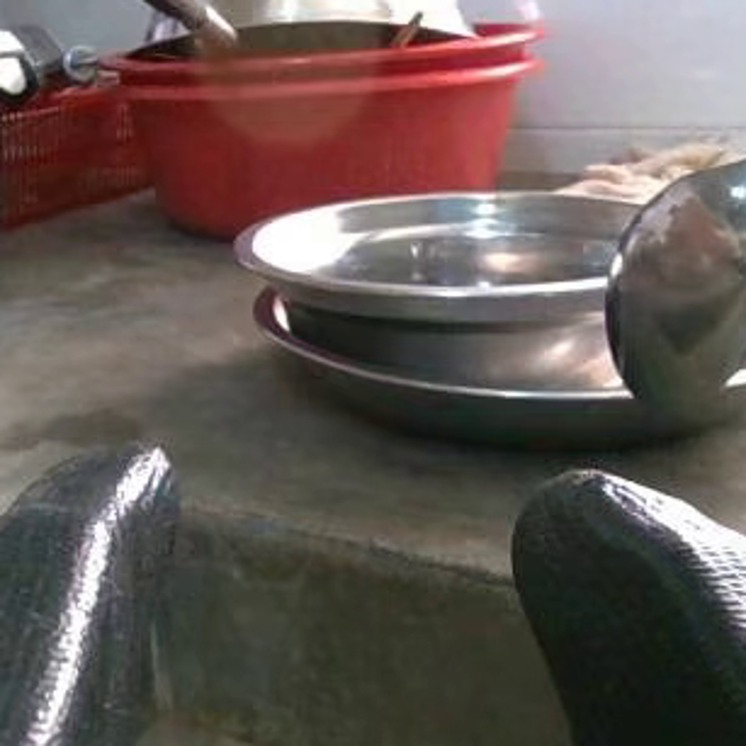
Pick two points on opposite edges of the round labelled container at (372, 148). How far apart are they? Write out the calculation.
Actual size ~ 21.4 cm
Opposite edges: (146, 162), (505, 140)
Apparent size = sqrt((505 - 146)**2 + (162 - 140)**2) = 360 px
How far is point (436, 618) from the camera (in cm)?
23.6
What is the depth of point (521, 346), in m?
0.274
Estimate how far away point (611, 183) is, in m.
0.645
